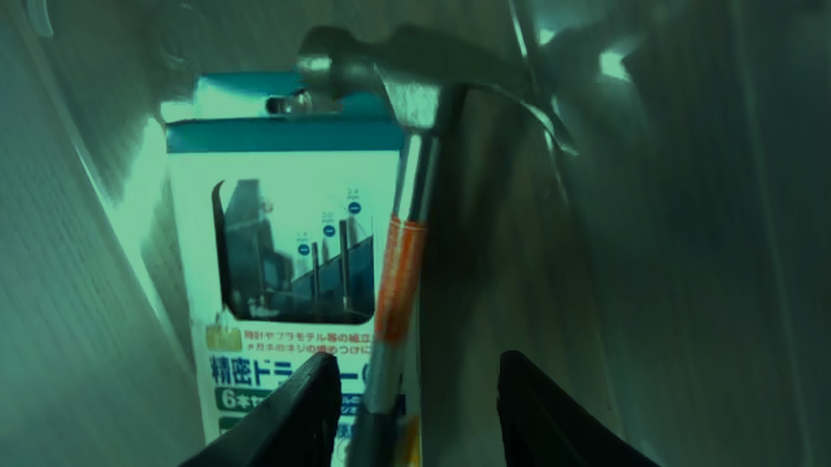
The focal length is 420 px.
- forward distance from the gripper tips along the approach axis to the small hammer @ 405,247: 3 centimetres.
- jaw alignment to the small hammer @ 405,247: 0 centimetres to the left; 2 centimetres up.
